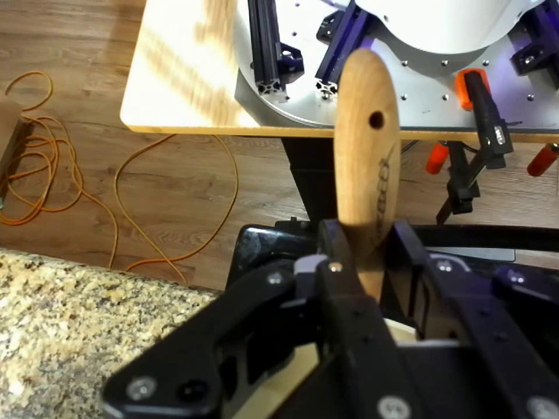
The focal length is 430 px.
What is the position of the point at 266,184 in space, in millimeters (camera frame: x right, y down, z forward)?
(-43, -84, 1423)

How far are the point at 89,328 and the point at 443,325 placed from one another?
0.428 metres

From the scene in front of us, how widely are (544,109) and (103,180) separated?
1430 mm

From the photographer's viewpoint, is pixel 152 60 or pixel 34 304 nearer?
pixel 34 304

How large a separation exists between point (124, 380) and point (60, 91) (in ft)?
6.148

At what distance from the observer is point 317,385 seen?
85 millimetres

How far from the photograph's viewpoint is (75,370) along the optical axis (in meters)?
0.443

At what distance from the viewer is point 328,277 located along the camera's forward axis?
12.3 cm

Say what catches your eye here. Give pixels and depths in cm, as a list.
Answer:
- spatula [366,166]: 15.2 cm

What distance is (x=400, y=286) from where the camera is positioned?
0.158 m

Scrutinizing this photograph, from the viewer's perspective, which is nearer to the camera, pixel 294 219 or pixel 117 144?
pixel 294 219

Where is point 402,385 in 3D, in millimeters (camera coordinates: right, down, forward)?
(21, 30, 73)

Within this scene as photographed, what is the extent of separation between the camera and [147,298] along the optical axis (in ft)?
1.491

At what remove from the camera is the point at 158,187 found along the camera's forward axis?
58.56 inches

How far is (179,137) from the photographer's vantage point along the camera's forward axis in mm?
1534

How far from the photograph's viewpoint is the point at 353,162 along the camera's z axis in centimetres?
15.3

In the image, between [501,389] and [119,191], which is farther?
[119,191]

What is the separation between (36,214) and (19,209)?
0.245 feet
